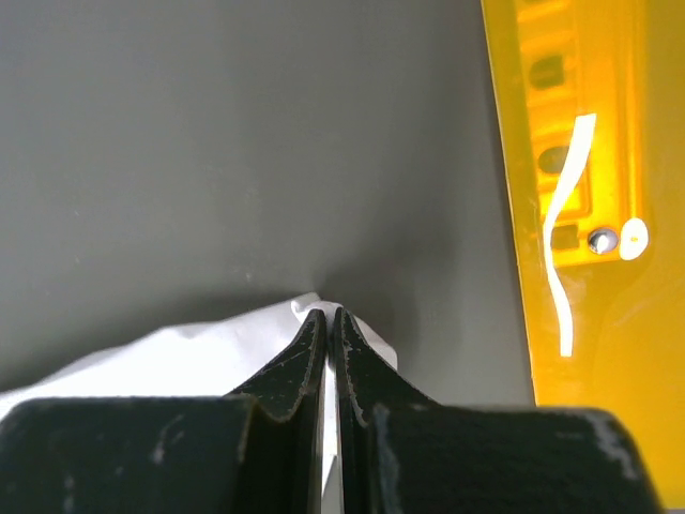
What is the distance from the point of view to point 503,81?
4.58 inches

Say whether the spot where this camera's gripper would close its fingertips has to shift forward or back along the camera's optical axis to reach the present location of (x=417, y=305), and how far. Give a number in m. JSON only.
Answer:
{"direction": "forward", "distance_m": 0.021}

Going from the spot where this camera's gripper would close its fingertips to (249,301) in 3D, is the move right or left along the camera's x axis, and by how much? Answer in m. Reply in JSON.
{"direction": "left", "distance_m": 0.039}

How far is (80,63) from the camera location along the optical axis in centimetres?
17.5

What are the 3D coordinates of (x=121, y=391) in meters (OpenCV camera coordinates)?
(-0.129, 0.076, 0.243)

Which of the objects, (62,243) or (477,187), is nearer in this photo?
(477,187)

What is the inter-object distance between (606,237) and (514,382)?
0.074m

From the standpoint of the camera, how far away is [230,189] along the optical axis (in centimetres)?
17.6

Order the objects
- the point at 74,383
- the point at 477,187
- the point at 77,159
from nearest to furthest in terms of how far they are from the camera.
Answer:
the point at 477,187
the point at 77,159
the point at 74,383

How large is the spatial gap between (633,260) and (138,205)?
0.196 m

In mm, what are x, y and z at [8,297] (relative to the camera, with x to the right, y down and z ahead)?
(-202, 22, 251)

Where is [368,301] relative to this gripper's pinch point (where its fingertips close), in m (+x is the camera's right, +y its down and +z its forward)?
(0.015, -0.003, 0.027)

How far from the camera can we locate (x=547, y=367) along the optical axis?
0.478 ft

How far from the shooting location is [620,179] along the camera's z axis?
11.7 centimetres

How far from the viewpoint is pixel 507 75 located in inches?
4.54

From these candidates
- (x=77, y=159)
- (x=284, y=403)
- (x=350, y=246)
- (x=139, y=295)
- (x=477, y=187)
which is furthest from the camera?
(x=139, y=295)

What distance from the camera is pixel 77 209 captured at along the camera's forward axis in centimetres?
20.7

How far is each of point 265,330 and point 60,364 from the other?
0.527 ft

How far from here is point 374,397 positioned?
7.5 cm

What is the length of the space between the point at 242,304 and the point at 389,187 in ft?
0.296

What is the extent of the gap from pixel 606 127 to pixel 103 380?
0.274m

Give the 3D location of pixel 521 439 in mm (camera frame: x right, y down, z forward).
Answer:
(14, 14, 32)

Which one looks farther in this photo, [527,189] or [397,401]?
[527,189]

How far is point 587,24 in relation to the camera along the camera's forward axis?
4.16 inches

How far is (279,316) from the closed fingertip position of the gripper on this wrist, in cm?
4.9

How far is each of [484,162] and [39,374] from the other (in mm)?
300

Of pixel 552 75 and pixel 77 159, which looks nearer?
pixel 552 75
